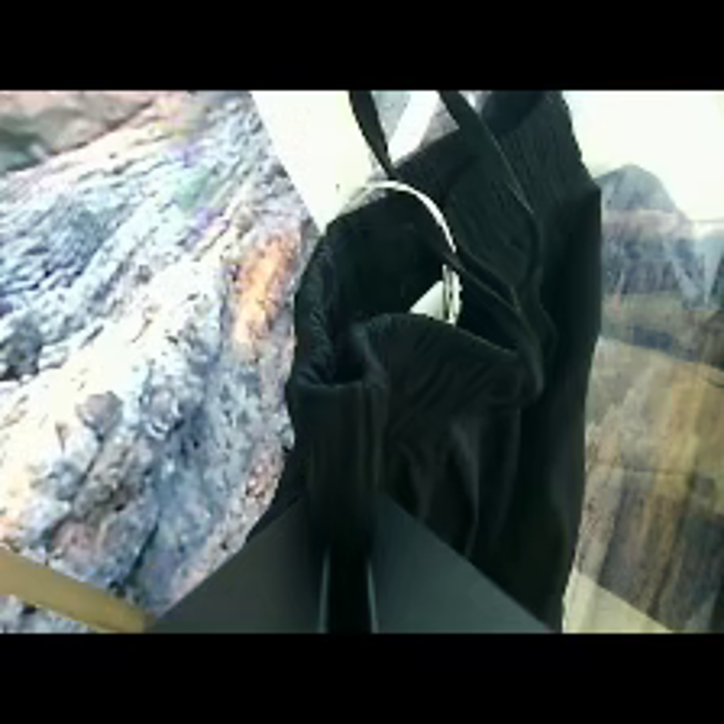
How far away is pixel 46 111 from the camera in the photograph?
0.687 feet

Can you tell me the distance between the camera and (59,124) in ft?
0.697

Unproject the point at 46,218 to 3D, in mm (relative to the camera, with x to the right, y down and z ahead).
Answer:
(-79, -43, 211)

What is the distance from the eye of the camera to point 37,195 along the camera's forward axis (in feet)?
0.685

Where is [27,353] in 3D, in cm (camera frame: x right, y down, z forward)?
(-8.3, -0.6, 20.9)

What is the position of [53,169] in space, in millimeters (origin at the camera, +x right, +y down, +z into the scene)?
(-78, -56, 212)

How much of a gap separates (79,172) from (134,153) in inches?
0.79

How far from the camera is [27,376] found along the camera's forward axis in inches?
8.24

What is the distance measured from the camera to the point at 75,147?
217 mm

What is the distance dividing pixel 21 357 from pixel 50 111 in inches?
2.64

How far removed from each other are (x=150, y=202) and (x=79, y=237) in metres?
0.027

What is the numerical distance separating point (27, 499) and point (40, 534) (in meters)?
0.011

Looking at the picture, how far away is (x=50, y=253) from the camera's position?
212mm

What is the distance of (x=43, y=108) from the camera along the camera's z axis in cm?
20.9

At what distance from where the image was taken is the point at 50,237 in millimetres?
212

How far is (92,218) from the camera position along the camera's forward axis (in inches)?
8.73
